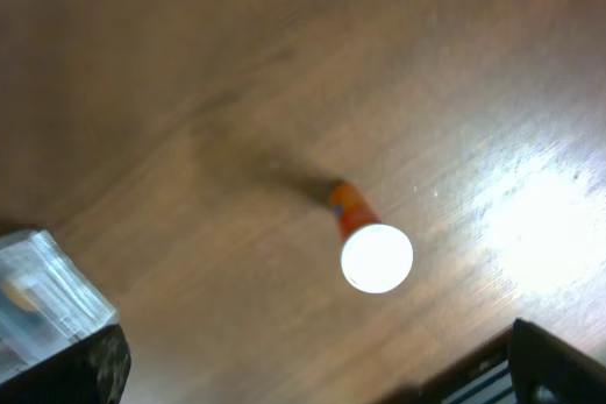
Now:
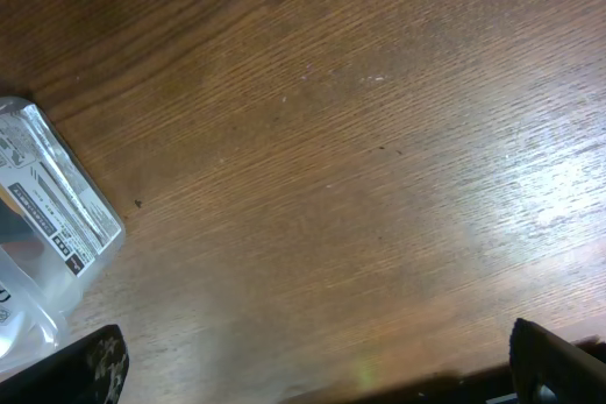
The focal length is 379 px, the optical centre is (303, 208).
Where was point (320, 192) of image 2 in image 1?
[255, 253]
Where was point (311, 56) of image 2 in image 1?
[223, 160]
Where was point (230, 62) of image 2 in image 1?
[170, 175]
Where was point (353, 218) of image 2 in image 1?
[285, 268]
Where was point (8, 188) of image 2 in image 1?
[24, 292]
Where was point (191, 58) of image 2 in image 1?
[143, 179]
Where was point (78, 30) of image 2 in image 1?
[65, 176]
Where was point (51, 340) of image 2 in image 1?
hidden
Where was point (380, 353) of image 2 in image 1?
[342, 379]
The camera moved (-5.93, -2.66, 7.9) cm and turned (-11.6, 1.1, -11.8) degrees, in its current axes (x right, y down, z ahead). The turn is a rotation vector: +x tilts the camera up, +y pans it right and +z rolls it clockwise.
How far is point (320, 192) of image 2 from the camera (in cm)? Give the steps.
In image 1: (255, 253)
Lens distortion: small
Corrected for the turn = (255, 253) rotated by (11.6, -1.1, 11.8) degrees = (247, 165)
Shift in x = 247 - 320 = -73 px
Pixels from centre = 247 - 303 = -56 px
Depth = (focal length * move right - pixels from centre * move ahead) / shift = (379 * (-5.93) - (-56) * 7.9) / (-73) = (-2247.47 - (-442.4)) / (-73) = -1805.07 / (-73) = 24.7 cm
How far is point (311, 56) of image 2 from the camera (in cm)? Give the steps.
In image 1: (223, 160)
Lens distortion: small
Corrected for the turn = (223, 160) rotated by (11.6, -1.1, 11.8) degrees = (231, 62)
Shift in x = 231 - 311 = -80 px
Pixels from centre = 231 - 303 = -72 px
Depth = (focal length * move right - pixels from centre * move ahead) / shift = (379 * (-5.93) - (-72) * 7.9) / (-80) = (-2247.47 - (-568.8)) / (-80) = -1678.67 / (-80) = 21.0 cm
